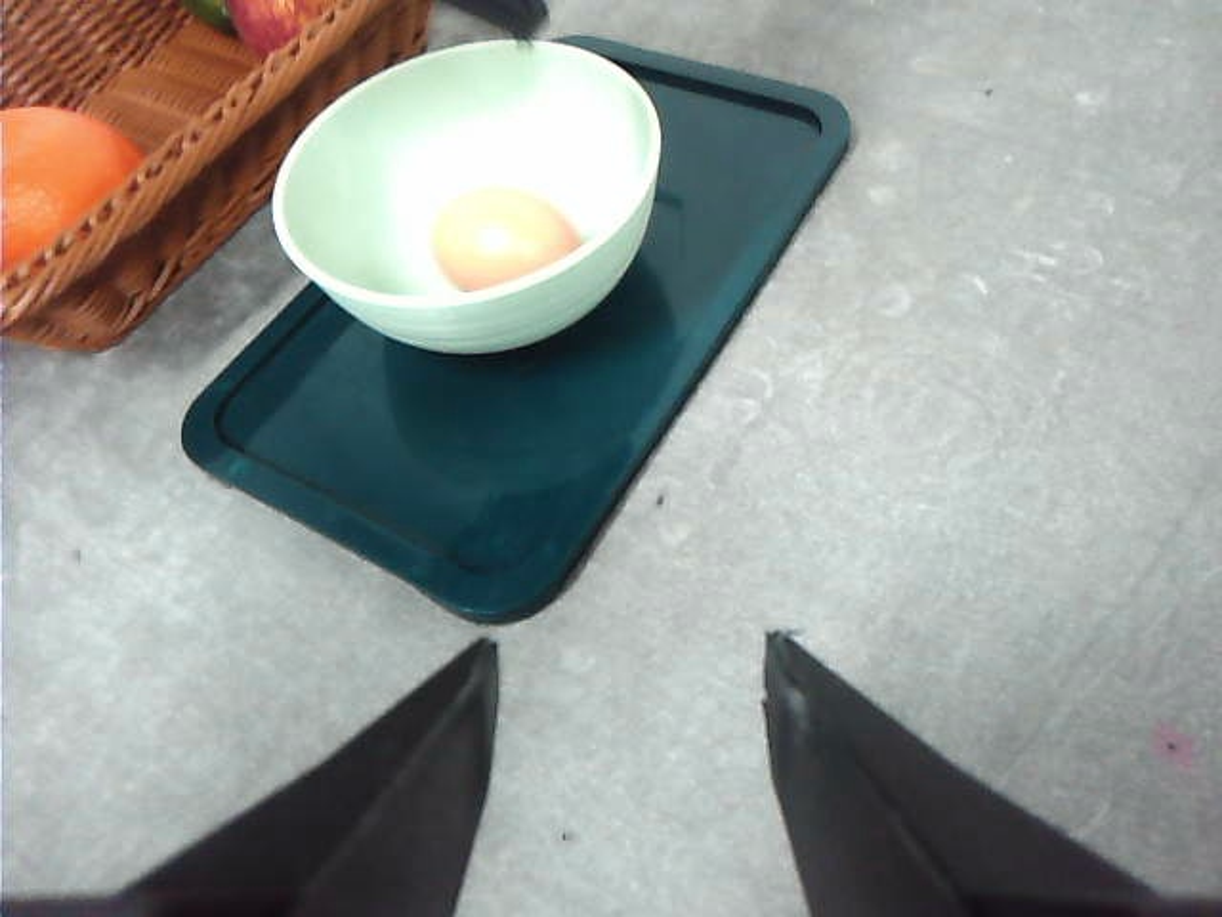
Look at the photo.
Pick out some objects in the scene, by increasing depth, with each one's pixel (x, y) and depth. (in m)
1. dark green tray: [482, 482]; 0.295 m
2. orange fruit: [56, 165]; 0.313 m
3. brown egg: [495, 235]; 0.314 m
4. light green bowl: [358, 195]; 0.323 m
5. brown wicker basket: [214, 121]; 0.326 m

